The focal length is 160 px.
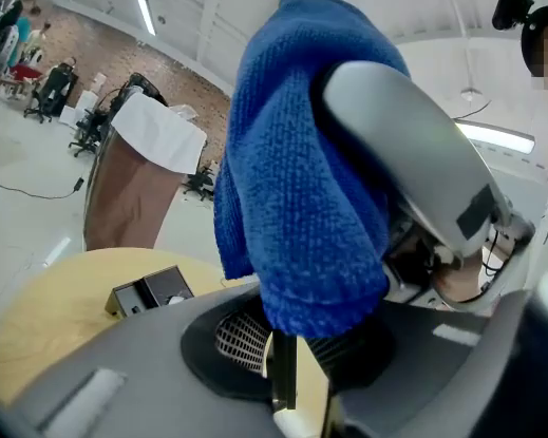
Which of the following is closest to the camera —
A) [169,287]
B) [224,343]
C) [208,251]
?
[224,343]

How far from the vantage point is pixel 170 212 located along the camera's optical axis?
2.102 m

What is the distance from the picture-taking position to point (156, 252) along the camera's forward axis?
14.93 inches

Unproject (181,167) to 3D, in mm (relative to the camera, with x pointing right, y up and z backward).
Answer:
(-463, 248, -706)

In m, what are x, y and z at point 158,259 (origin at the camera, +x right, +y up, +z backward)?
(-0.302, -0.109, -0.369)

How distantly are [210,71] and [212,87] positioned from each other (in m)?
0.423

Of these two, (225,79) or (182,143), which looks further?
(225,79)

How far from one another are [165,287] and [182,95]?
4470 mm

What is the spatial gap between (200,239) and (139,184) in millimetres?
1546

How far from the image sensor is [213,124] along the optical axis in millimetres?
3471

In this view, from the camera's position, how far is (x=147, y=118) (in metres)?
0.472

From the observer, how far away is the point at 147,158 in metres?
0.561

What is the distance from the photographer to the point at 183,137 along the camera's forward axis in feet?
2.080

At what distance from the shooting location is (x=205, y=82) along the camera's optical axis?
9.692 feet

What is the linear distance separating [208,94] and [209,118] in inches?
24.60

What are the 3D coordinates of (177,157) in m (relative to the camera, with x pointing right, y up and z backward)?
(-0.462, 0.284, -0.666)

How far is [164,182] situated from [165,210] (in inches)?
6.89

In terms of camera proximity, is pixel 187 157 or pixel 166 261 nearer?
pixel 166 261

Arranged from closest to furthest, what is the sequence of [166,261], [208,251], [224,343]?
[224,343] → [166,261] → [208,251]

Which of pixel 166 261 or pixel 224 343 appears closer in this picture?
pixel 224 343

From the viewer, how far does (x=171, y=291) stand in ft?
0.721

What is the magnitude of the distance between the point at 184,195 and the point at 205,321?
10.807 feet

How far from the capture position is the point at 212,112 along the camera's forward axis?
3339 mm
